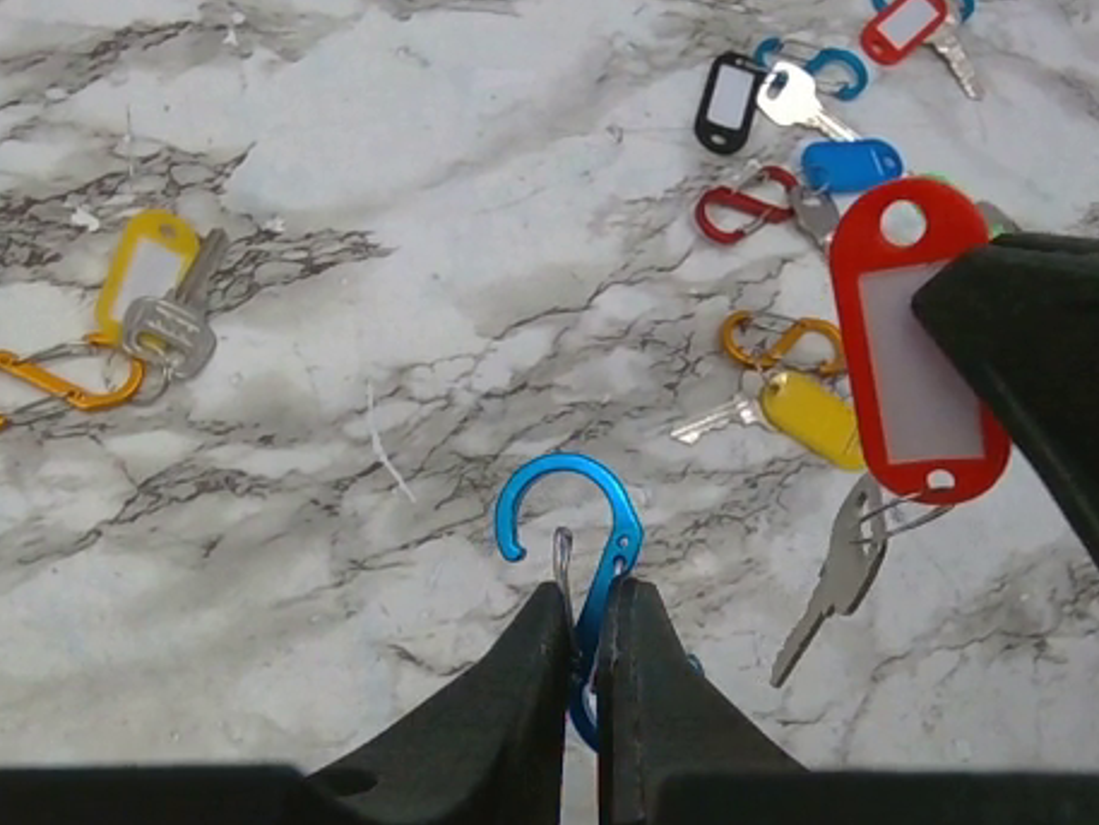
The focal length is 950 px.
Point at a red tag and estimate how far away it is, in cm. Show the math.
Pixel: (934, 448)
Opposite edges: (903, 178), (933, 504)
Span in the image = √((933 − 903)² + (504 − 178)²) = 327 px
Physical span ≈ 4.8 cm
Depth = focal length × physical span ÷ span in the image = 950 × 4.8 ÷ 327 = 13.9 cm
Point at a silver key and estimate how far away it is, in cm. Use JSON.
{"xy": [789, 102], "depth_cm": 38.8}
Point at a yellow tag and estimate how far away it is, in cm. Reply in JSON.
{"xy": [159, 244], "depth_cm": 28.8}
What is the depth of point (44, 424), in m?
0.268
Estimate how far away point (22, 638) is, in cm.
25.0
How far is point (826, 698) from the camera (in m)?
0.312
